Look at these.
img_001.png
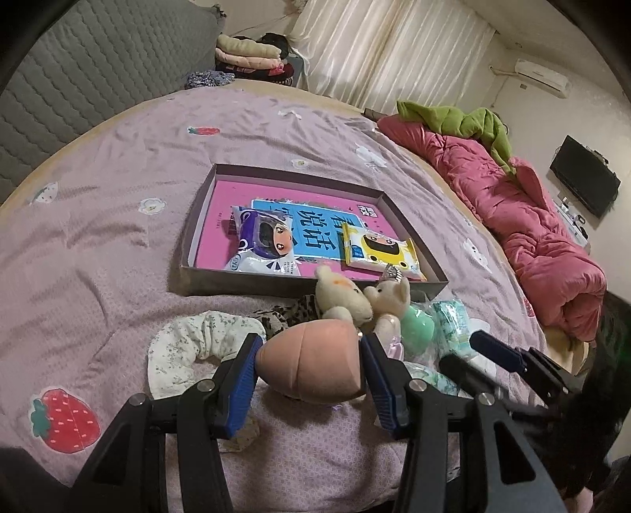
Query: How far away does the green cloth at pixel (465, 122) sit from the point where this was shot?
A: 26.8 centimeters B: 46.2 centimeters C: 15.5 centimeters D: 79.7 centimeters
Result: D
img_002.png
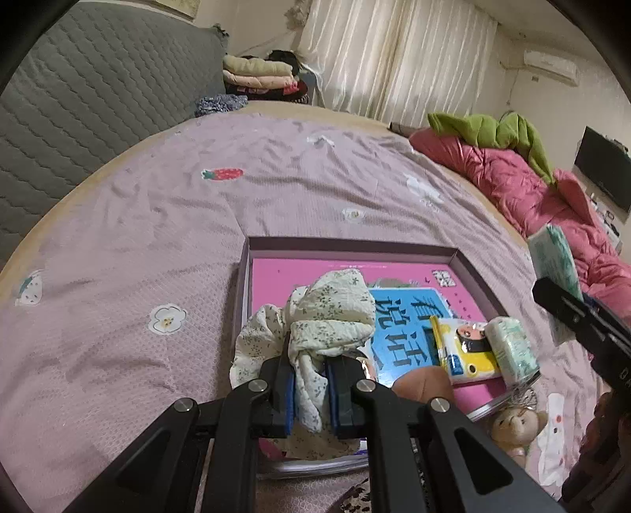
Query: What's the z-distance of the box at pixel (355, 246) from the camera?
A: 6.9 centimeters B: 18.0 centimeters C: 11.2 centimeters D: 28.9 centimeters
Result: D
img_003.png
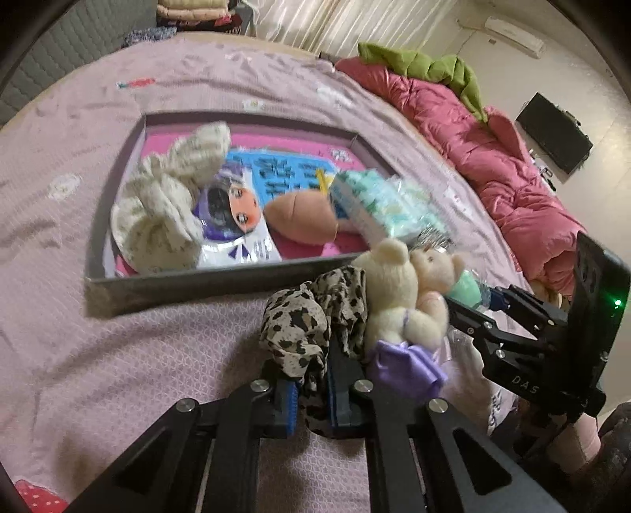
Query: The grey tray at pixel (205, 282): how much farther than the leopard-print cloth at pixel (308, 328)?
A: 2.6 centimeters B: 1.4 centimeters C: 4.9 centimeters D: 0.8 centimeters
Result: A
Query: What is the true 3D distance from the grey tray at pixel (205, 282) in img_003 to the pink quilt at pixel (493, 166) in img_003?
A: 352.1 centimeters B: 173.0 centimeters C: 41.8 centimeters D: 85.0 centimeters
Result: D
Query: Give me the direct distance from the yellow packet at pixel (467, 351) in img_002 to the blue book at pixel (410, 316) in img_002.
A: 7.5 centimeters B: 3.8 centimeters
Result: A
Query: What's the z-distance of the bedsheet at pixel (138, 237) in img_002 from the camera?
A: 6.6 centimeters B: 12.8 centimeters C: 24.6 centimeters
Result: C
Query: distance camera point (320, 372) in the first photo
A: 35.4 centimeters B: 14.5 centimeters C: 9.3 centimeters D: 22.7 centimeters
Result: C
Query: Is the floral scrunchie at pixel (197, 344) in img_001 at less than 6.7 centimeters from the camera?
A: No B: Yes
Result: A
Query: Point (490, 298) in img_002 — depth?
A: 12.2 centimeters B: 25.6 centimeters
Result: B
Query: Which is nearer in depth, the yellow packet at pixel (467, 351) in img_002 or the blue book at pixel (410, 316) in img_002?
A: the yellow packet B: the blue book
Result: A
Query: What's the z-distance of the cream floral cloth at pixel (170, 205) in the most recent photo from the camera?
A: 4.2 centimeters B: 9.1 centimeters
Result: B
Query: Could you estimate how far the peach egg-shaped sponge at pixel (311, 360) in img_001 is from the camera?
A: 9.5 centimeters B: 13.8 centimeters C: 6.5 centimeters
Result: A
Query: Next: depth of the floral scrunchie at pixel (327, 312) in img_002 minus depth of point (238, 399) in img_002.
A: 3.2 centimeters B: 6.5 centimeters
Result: A
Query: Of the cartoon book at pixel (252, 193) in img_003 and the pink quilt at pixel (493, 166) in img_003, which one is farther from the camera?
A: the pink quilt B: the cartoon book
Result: A
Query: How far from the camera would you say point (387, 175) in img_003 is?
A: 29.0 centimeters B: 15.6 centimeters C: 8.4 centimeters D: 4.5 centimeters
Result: A
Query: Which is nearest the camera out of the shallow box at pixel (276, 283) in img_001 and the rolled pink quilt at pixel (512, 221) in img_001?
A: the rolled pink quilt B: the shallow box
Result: B
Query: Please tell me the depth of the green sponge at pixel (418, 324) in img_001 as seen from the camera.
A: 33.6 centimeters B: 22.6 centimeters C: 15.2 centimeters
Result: B
